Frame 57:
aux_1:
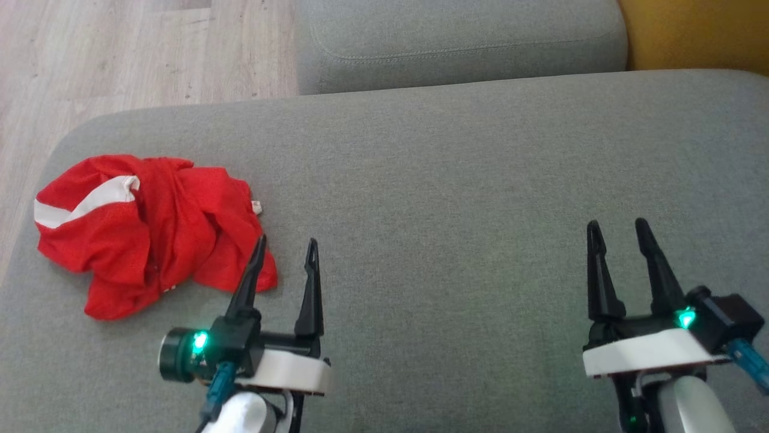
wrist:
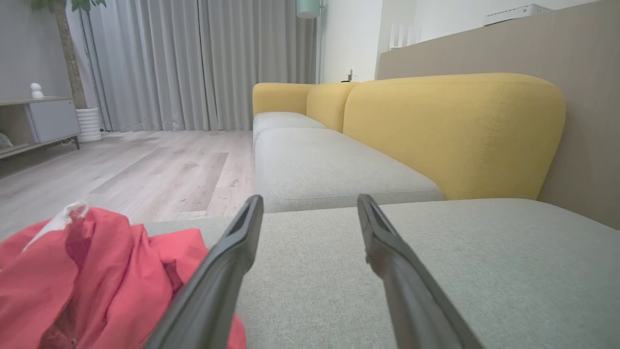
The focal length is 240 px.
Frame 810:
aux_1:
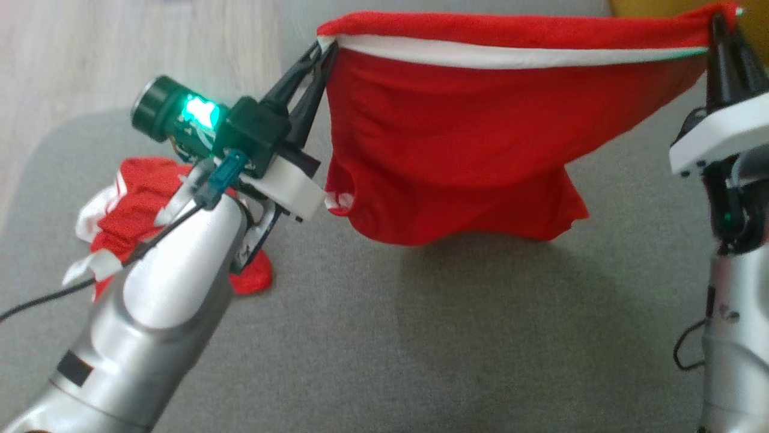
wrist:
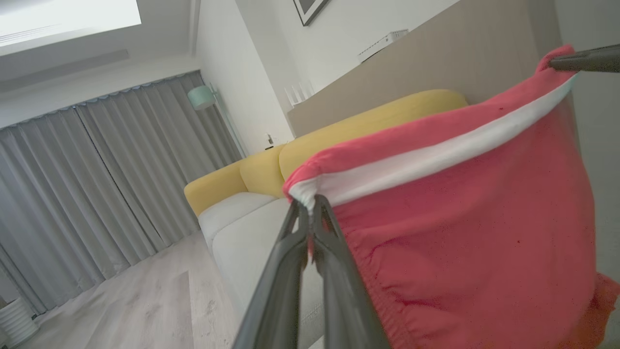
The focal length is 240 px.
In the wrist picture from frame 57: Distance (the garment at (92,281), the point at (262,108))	271.0cm
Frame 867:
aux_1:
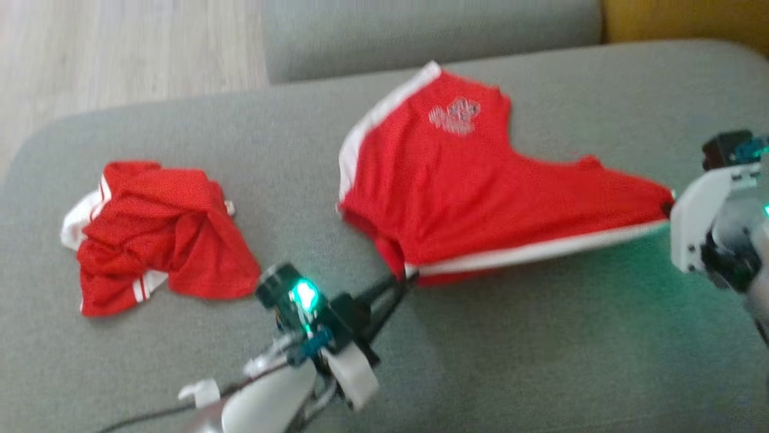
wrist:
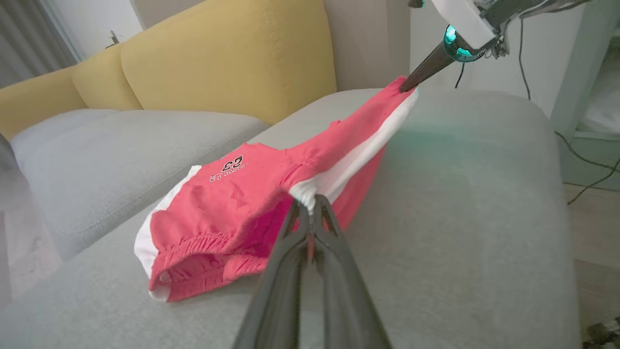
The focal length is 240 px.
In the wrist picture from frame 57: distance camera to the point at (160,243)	23.8cm
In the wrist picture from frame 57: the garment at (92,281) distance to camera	18.5cm
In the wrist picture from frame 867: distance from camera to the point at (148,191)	48.3cm
